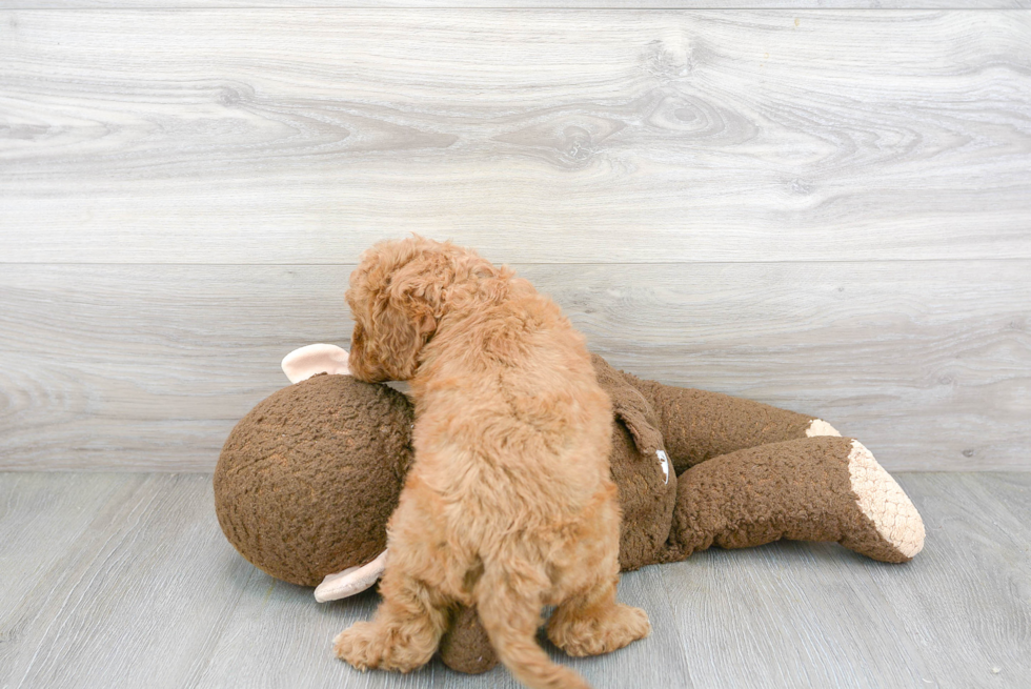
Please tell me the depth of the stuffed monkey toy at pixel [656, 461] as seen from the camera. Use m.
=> It's 0.942 m away.
